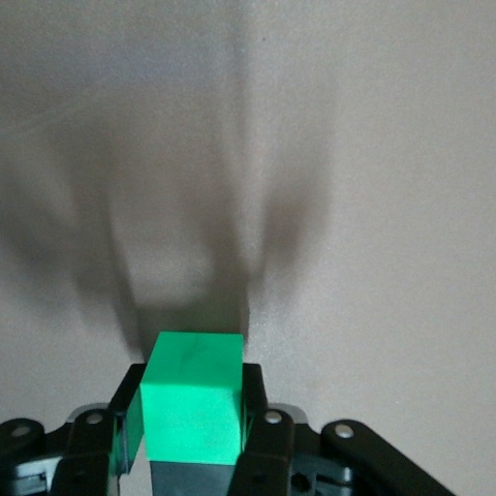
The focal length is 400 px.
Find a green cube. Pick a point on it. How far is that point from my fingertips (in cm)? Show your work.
Where the fingertips would meet: at (195, 403), depth: about 16.4 cm
Green cube: at (192, 377), depth: about 13.5 cm
Ahead = object depth - fingertip depth = 13.5 - 16.4 = -2.9 cm
Right of the fingertips: about 0.1 cm
Down from the fingertips: about -2.0 cm
Distance = sqrt(ahead^2 + right^2 + down^2) = sqrt((-2.9)^2 + 0.1^2 + (-2.0)^2) = 3.5 cm
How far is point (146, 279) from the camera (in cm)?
16.1
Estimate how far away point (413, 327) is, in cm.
17.0
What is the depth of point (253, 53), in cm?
13.0
